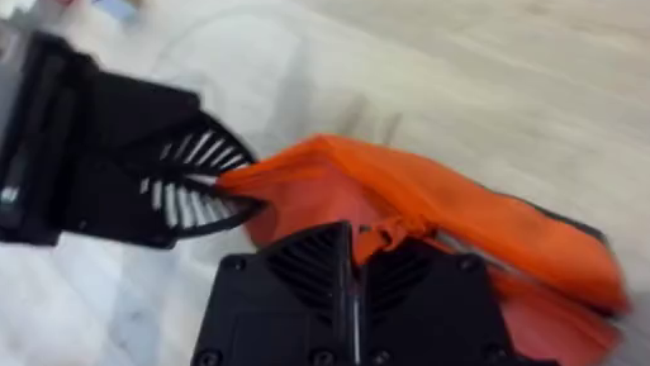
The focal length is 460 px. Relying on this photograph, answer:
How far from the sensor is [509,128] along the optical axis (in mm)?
285

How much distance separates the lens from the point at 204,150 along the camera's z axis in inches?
10.16

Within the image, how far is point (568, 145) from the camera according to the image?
26.8 centimetres

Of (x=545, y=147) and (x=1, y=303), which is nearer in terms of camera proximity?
(x=545, y=147)

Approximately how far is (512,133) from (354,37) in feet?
0.471

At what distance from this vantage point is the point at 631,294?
9.23 inches

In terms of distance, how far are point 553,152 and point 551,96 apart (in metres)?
0.036

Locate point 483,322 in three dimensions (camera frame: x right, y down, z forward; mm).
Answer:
(42, 37, 120)

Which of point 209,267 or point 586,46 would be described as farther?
point 209,267

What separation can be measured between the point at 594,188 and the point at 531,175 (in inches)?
1.36

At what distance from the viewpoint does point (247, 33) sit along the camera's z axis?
16.02 inches

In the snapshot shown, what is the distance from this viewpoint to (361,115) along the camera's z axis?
1.099 ft

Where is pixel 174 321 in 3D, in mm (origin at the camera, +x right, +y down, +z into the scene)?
(-117, 107, 364)

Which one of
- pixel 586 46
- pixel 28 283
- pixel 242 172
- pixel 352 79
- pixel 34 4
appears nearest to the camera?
pixel 242 172

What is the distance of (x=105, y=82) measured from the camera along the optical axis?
23.9 cm

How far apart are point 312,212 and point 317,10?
0.205 meters

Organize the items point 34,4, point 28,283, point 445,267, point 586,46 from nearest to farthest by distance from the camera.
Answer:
point 445,267, point 586,46, point 28,283, point 34,4

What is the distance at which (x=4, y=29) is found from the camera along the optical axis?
555mm

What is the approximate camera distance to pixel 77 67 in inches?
9.26

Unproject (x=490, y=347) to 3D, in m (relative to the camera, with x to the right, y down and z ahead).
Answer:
(0.042, 0.042, 0.114)

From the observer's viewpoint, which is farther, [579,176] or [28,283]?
[28,283]

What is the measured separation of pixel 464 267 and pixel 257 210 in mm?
149

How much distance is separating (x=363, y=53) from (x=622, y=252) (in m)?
0.217
